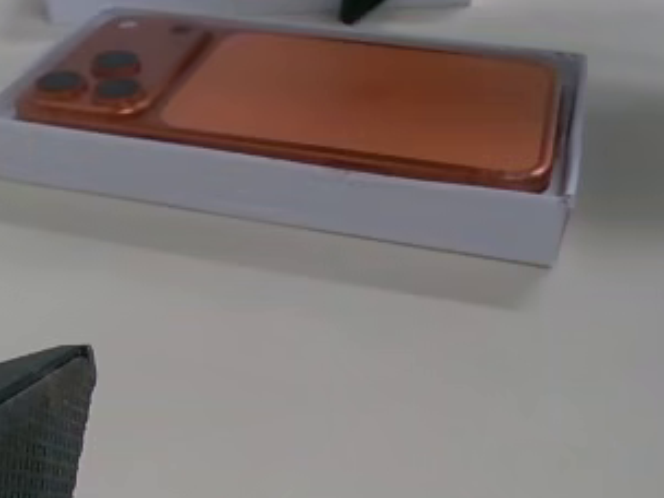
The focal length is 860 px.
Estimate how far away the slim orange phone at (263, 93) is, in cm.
26.0
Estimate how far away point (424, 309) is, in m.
0.209
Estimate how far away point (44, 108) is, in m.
0.250
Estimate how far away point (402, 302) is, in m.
0.210
